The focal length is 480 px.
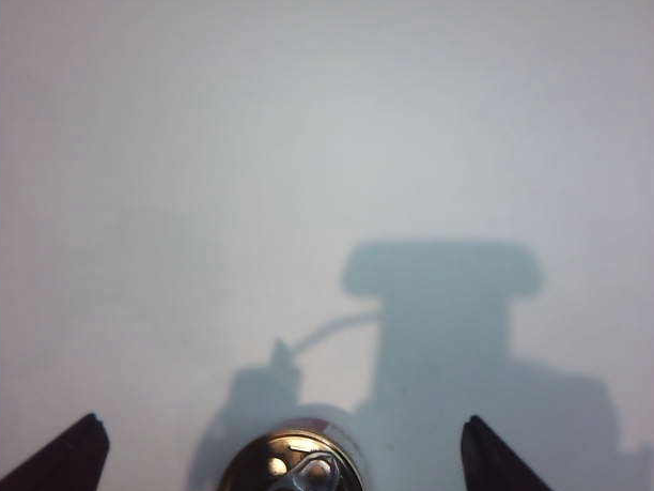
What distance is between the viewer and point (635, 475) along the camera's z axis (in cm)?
19.3

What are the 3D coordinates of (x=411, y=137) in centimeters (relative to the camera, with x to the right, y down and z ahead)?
(4.2, -5.4, 24.2)

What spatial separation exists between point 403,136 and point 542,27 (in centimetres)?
9.2

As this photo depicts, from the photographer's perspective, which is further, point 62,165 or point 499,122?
point 62,165

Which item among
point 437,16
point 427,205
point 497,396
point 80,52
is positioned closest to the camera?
point 497,396

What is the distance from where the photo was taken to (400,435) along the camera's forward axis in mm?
208

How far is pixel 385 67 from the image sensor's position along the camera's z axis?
0.254m

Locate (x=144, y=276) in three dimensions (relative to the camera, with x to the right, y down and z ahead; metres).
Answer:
(-0.090, 0.015, 0.241)

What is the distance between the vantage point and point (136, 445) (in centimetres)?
22.2

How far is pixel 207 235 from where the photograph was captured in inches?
9.54

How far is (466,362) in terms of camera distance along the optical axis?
0.212 meters

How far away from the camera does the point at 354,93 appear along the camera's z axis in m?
0.253

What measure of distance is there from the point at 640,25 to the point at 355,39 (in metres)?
0.144

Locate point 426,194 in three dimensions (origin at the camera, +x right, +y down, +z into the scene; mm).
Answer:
(48, -25, 233)

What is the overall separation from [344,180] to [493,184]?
0.233ft

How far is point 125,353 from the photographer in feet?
0.764

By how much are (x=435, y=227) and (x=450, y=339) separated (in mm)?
52

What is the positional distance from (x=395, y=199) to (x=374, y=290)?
0.150ft

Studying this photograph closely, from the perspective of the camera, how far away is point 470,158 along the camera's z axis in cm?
23.5

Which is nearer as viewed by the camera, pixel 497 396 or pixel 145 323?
pixel 497 396

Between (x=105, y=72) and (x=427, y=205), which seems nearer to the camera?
(x=427, y=205)

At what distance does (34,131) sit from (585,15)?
300 millimetres

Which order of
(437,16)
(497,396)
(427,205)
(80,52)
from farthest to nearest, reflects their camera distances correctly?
(80,52) → (437,16) → (427,205) → (497,396)
